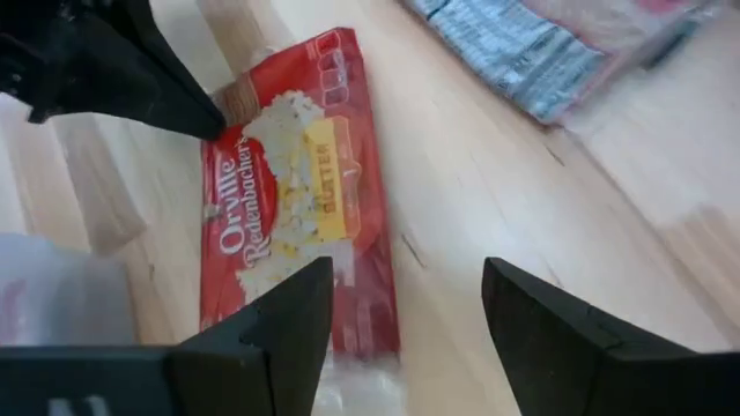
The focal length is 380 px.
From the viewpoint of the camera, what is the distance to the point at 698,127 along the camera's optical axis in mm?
160

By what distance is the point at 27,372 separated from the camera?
3.4cm

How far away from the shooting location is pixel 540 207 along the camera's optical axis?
168 millimetres

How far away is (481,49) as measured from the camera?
0.18m

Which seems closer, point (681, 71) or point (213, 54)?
point (681, 71)

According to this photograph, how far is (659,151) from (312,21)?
7.44 inches

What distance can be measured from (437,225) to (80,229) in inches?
8.41

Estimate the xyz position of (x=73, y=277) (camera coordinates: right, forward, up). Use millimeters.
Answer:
(-154, 192, -35)

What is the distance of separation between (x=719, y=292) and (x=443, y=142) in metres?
0.12

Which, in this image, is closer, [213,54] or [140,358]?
[140,358]

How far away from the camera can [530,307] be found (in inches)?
3.10

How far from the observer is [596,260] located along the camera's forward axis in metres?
0.16

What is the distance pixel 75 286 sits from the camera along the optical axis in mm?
191

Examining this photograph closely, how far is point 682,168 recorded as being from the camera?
0.16 metres

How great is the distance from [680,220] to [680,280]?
2.5 centimetres

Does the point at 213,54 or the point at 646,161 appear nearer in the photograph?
the point at 646,161

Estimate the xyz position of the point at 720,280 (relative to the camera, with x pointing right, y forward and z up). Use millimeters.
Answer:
(136, 145, -27)
